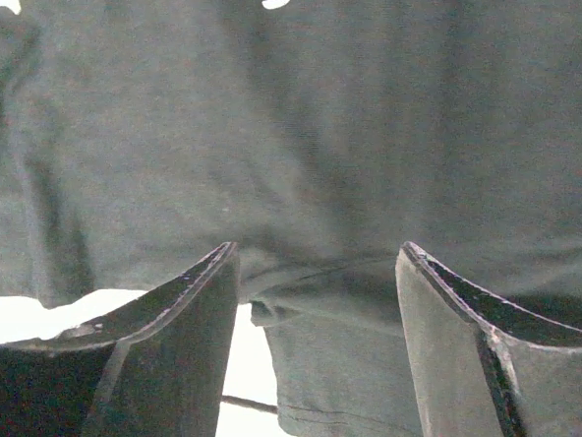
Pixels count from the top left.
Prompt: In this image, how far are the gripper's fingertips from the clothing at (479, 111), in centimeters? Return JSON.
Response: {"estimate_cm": 7.9}

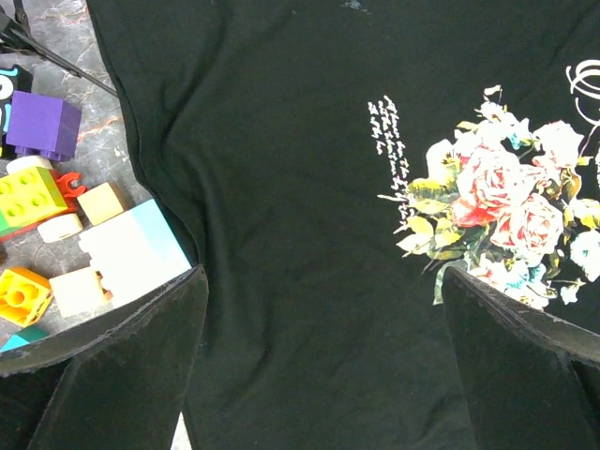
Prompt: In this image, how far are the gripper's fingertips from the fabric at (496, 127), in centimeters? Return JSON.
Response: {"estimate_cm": 30.0}

